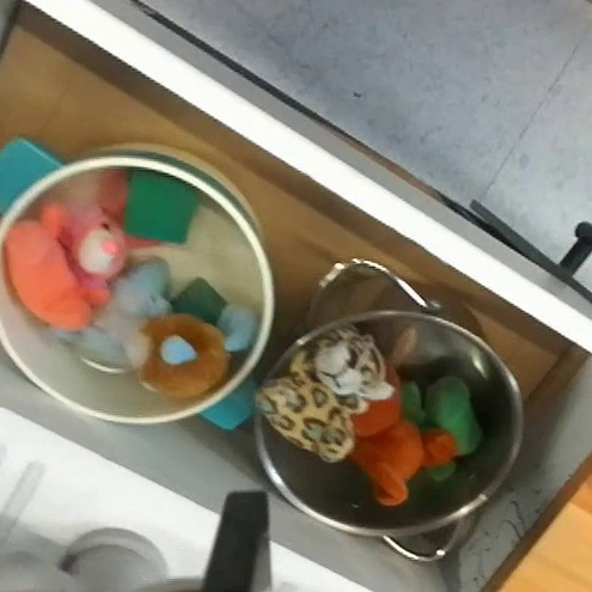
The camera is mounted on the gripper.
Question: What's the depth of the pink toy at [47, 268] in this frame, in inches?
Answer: About 15.1 in

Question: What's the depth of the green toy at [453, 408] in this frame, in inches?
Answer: About 18.0 in

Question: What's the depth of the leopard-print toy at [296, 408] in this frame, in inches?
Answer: About 16.0 in

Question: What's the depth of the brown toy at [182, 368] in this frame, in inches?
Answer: About 15.7 in

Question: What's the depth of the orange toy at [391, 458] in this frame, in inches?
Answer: About 17.2 in

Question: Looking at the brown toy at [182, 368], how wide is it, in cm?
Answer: About 3.8 cm

